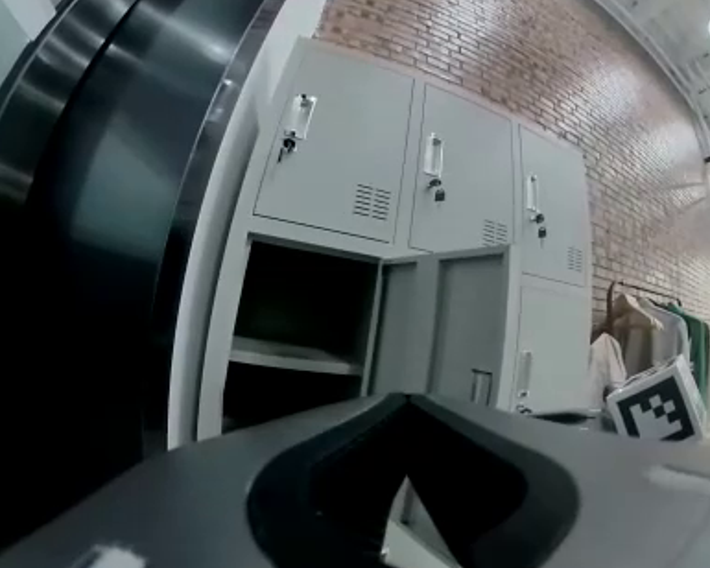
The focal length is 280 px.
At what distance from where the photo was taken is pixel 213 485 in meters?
0.053

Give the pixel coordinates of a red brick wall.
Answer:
[522, 37]

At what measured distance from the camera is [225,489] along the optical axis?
0.052m

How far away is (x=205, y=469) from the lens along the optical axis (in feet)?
0.192

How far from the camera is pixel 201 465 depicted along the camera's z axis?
2.36 inches
